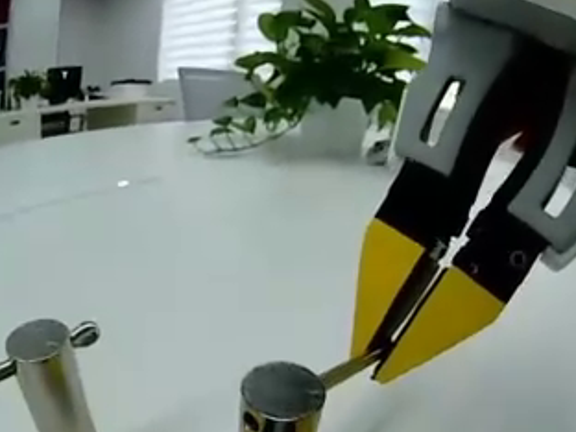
**Check whether the distance from the camera to the upright metal pin at (277, 429) is below 1.3 inches. (yes/no)**
no

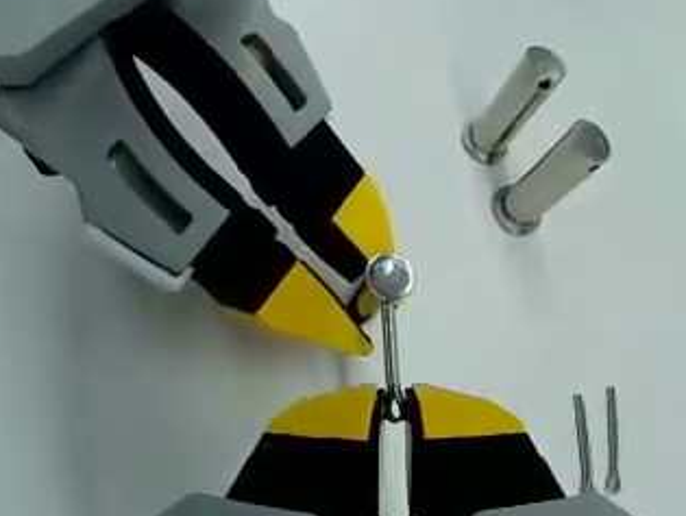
**Check whether the distance from the camera to point (96, 416) is below 10 inches. (yes/no)**
yes

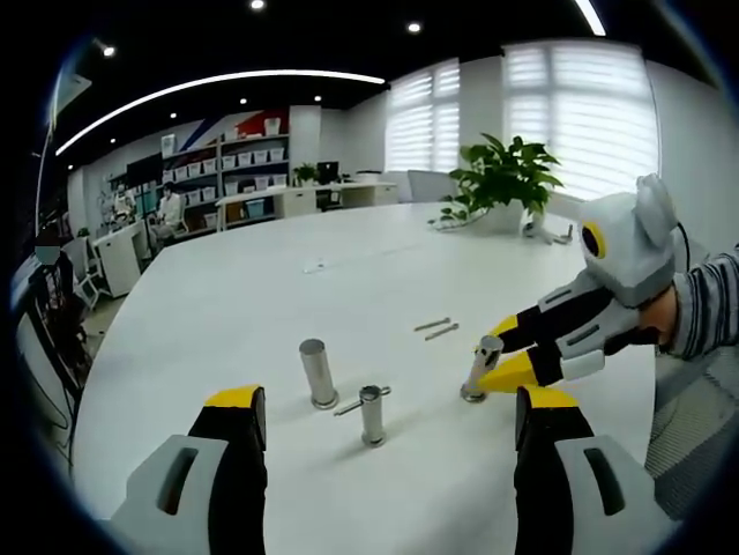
**Check whether the distance from the camera to point (330, 134) is below 300 inches. (yes/no)**
yes

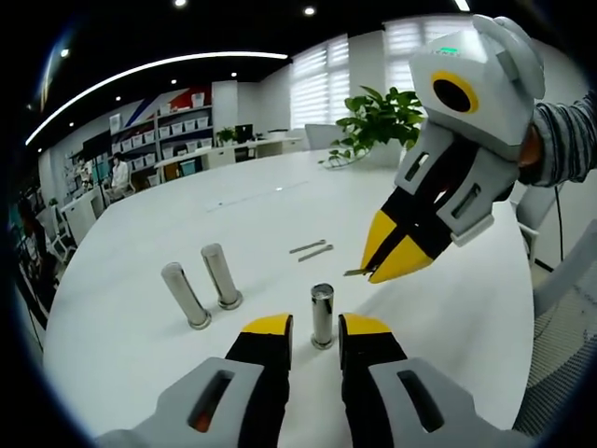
**Check whether the distance from the camera to the tabletop at (233, 224) is below 8 inches. (yes/no)**
no

